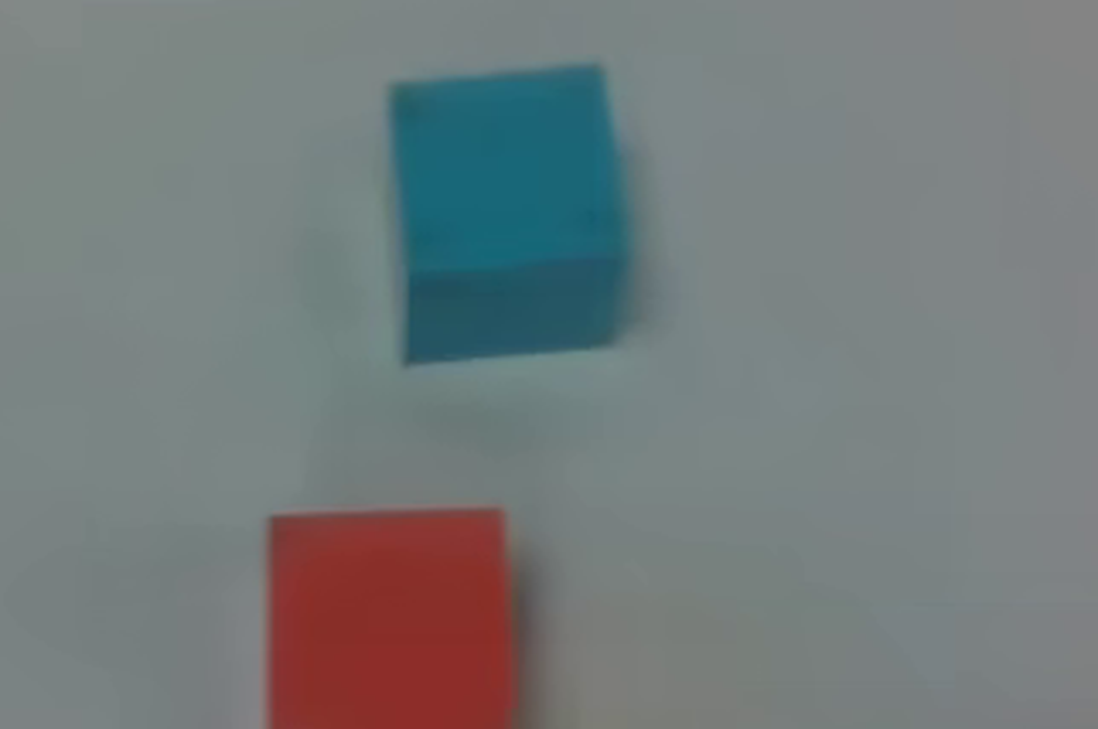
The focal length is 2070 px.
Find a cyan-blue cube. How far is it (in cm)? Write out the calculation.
Location: (502, 209)
Endpoints: (503, 74), (521, 356)
Size in the image = √((521 − 503)² + (356 − 74)²) = 283 px
Actual size ≈ 5.4 cm
Depth = focal length × actual size / size in the image = 2070 × 5.4 / 283 = 39.5 cm
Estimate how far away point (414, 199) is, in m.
0.371
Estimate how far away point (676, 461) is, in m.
0.394
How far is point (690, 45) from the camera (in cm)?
43.2
